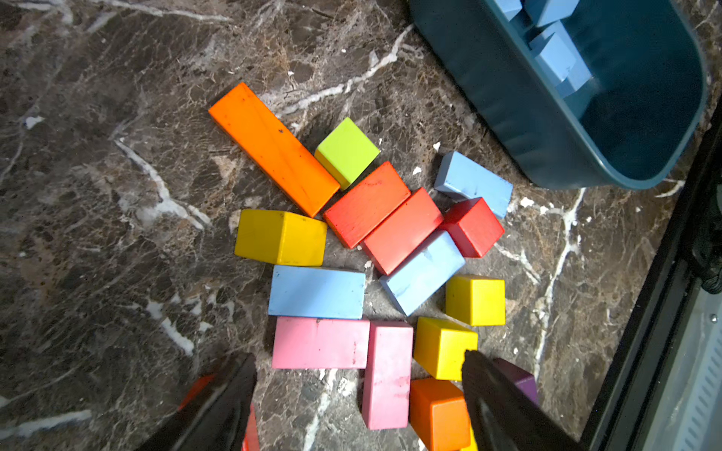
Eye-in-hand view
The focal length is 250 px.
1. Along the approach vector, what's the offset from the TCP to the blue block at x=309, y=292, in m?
about 0.060 m
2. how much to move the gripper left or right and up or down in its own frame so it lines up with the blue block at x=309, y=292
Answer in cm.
2.8 cm left, 2.2 cm down
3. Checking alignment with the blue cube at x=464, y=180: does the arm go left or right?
right
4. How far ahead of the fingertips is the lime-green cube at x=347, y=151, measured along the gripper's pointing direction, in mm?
about 97 mm
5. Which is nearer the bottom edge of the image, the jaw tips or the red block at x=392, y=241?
the jaw tips
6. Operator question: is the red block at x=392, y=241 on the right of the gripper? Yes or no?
yes
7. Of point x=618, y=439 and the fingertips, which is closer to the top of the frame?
the fingertips
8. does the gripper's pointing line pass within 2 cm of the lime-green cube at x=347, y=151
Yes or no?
no
